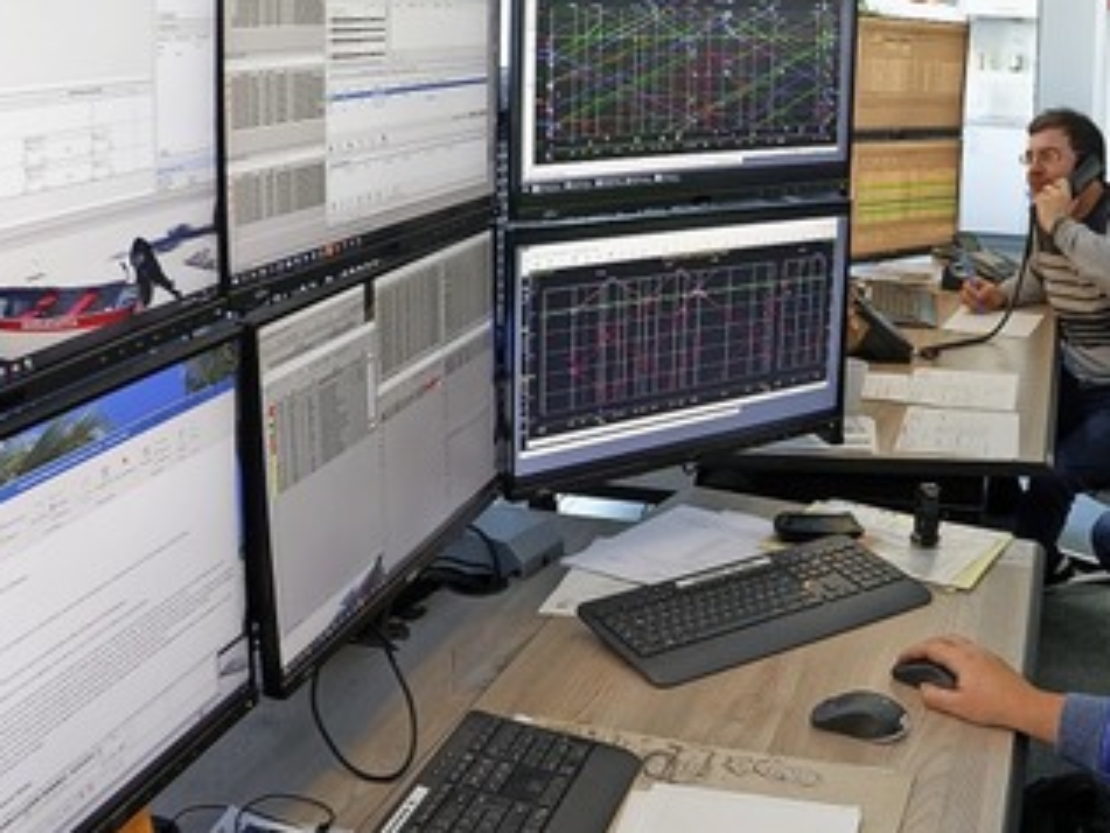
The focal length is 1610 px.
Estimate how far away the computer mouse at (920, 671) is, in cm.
163.9
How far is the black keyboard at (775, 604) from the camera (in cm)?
178.4
